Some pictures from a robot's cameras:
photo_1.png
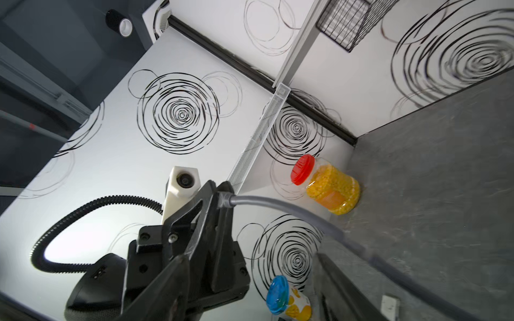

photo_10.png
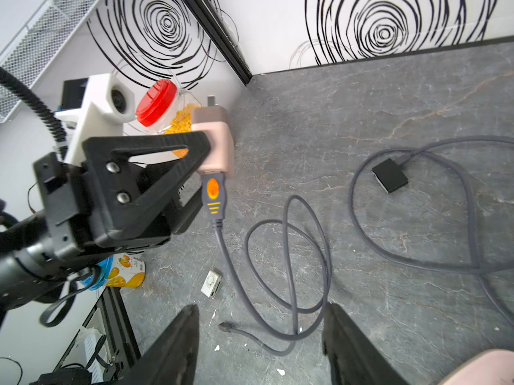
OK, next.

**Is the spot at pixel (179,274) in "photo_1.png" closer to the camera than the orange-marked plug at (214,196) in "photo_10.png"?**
Yes

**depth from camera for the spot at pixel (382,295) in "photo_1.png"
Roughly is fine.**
386 mm

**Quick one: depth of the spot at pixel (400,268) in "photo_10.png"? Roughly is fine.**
253 mm

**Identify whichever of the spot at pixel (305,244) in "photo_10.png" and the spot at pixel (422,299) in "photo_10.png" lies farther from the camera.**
The spot at pixel (305,244) in "photo_10.png"

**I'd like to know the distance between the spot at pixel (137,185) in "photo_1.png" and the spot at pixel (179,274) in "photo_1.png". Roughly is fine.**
664 mm

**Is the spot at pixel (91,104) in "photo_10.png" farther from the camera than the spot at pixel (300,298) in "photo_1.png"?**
No

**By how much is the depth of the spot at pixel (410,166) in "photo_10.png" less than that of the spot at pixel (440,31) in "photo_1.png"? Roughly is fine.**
138 mm

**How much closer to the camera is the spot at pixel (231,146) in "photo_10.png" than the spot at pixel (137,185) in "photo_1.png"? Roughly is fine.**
454 mm

